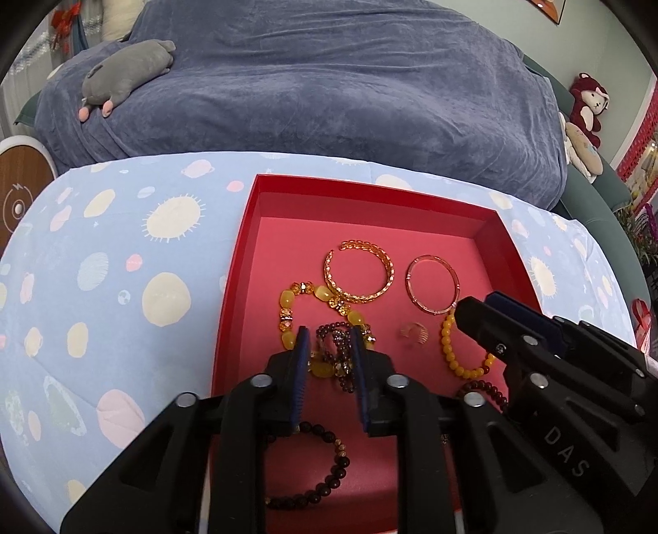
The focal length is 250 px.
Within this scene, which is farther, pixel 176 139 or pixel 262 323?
pixel 176 139

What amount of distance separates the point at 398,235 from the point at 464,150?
66.6 cm

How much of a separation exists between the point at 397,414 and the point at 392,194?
0.592 feet

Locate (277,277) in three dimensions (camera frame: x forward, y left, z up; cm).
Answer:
(19.4, 4.0, -0.8)

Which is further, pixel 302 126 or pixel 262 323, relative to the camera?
pixel 302 126

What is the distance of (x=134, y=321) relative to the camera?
6.01 inches

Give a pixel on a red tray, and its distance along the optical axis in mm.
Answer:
[371,193], 207 mm

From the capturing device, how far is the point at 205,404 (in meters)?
0.064

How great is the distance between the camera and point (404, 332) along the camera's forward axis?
0.606 feet

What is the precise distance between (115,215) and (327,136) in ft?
1.866

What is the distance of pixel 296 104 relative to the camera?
0.573 metres

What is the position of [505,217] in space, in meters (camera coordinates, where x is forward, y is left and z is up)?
(0.304, -0.260, 0.074)

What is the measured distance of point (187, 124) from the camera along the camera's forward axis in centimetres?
54.8

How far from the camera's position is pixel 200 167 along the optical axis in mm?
263

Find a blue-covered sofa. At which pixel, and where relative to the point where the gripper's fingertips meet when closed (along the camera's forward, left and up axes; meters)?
[329, 81], offset (0.493, -0.001, 0.603)

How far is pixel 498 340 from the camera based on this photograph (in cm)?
8.4

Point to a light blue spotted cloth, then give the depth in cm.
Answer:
(123,267), 17.5 cm

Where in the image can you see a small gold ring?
(413,334)

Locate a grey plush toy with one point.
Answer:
(127, 74)

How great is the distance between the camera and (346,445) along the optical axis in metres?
0.133

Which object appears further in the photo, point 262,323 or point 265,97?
point 265,97

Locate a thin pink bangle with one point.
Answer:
(431, 284)

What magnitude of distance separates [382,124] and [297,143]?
0.810 ft
